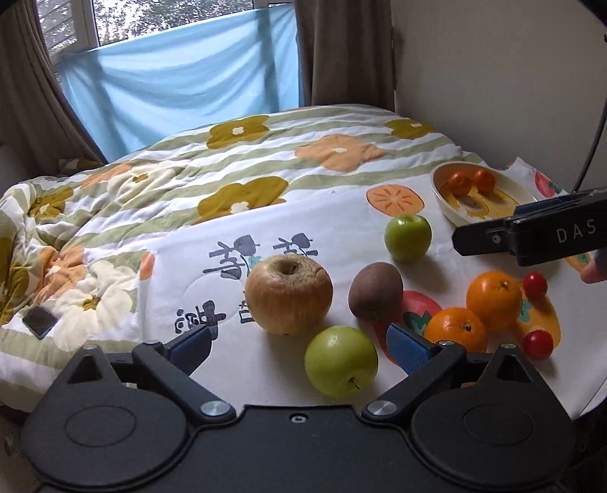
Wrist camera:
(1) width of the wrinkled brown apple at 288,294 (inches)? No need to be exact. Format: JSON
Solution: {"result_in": 3}
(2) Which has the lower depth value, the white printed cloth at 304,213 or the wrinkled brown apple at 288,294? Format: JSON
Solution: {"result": "wrinkled brown apple"}
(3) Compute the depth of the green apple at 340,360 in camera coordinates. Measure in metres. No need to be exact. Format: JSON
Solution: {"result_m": 0.19}
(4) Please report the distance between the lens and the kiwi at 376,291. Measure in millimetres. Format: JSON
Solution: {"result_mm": 242}
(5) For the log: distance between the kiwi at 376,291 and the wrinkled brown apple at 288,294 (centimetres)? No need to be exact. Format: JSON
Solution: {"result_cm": 8}
